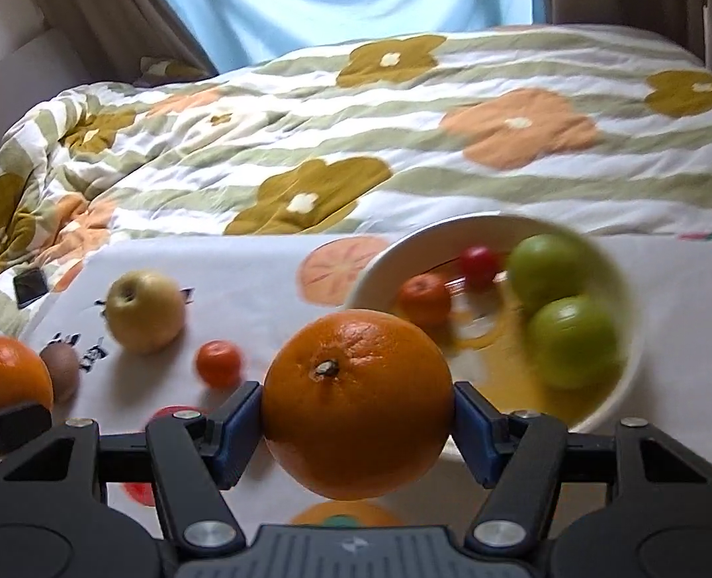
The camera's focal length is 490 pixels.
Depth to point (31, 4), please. 134.0 centimeters
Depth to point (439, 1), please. 138.7 centimeters
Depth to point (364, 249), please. 42.9 centimeters
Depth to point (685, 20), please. 101.8 centimeters
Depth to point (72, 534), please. 5.1 centimeters
